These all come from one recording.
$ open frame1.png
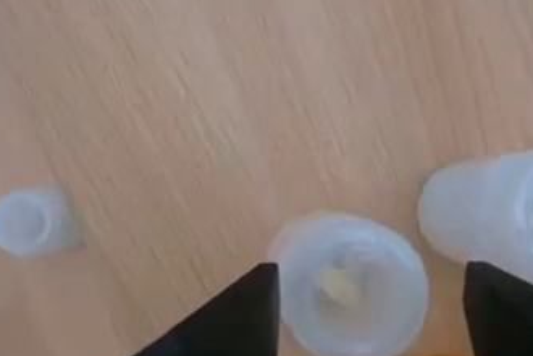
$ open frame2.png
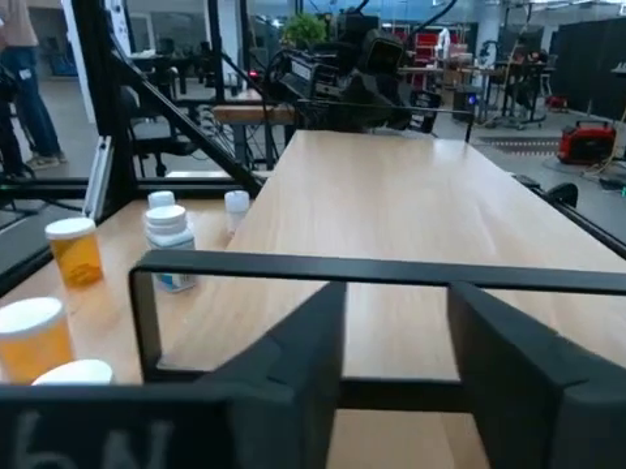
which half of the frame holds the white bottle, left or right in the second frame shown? left
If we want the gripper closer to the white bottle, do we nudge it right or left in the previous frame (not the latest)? right
